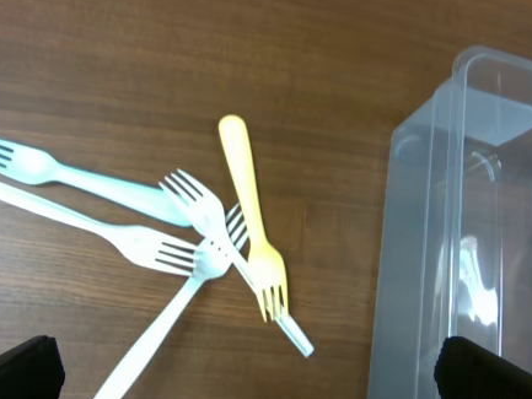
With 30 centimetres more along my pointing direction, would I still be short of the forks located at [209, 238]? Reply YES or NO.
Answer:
NO
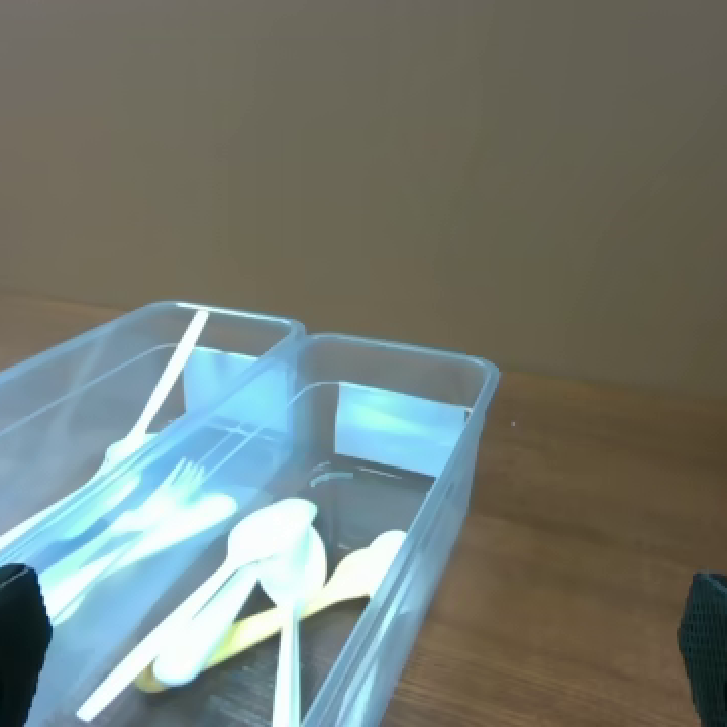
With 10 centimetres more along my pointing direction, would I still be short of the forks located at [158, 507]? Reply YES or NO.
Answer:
YES
